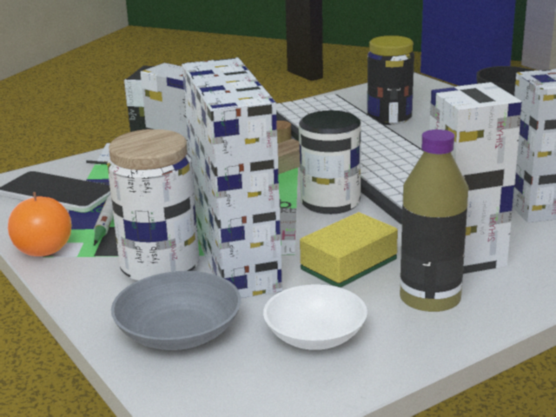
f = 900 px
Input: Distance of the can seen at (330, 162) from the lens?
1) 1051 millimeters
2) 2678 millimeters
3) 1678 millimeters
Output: 1
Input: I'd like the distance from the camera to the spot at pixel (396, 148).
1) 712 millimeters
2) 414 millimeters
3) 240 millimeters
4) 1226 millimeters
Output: 4
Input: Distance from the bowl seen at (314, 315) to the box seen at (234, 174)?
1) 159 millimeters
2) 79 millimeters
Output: 1
